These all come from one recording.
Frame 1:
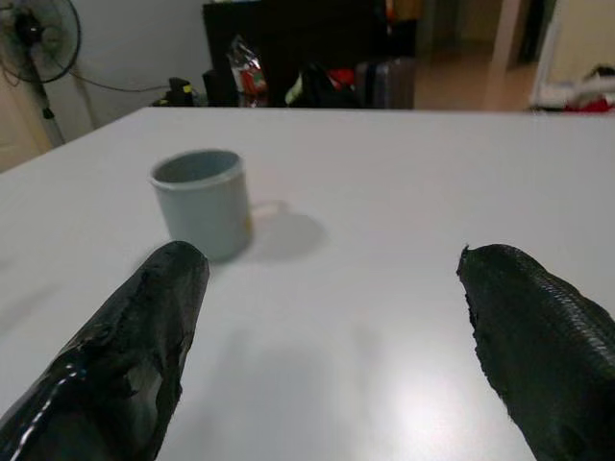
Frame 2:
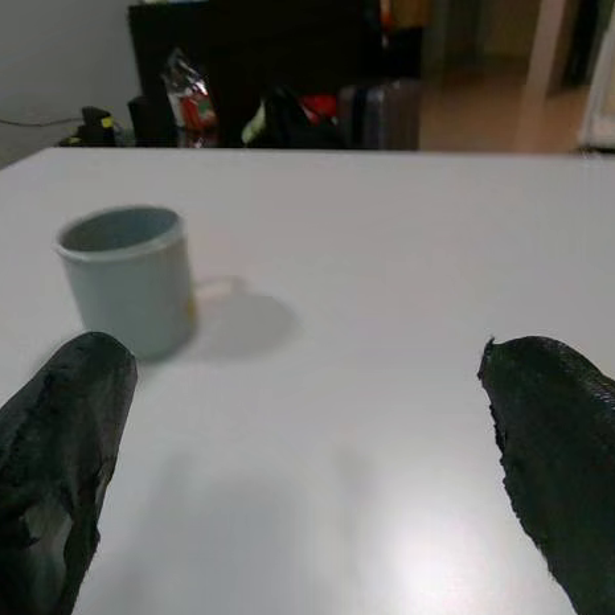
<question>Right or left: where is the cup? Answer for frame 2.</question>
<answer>left</answer>
